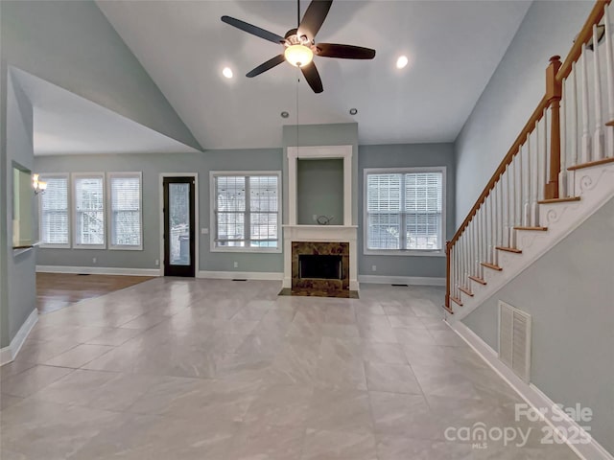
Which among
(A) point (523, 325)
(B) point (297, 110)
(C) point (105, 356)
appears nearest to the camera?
(A) point (523, 325)

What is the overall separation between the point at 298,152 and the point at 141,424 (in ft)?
15.0

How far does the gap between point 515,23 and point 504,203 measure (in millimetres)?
2690

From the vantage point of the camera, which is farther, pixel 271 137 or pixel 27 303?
pixel 271 137

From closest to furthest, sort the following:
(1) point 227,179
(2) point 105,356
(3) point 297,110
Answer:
(2) point 105,356 → (3) point 297,110 → (1) point 227,179

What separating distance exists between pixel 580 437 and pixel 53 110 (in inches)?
255

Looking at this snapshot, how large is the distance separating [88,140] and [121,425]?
574 cm

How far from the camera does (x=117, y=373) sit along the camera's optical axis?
2.31 m

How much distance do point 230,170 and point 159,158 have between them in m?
1.80

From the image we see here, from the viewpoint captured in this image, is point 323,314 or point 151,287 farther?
point 151,287

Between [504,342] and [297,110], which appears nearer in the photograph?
[504,342]

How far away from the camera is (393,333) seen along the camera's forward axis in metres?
3.15

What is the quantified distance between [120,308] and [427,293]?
17.5 ft

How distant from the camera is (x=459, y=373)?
2316mm

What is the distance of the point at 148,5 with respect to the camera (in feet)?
11.5

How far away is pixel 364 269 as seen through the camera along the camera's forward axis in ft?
19.1

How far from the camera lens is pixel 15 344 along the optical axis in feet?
8.78

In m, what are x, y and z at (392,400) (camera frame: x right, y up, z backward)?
(0.66, -1.30, -1.96)

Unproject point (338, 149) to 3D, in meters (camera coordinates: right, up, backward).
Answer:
(0.62, 1.61, -5.07)

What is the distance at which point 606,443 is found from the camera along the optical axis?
4.55ft

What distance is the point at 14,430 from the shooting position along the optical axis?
166 centimetres

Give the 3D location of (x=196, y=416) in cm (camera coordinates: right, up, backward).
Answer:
(-78, -131, -179)

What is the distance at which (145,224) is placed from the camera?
632cm
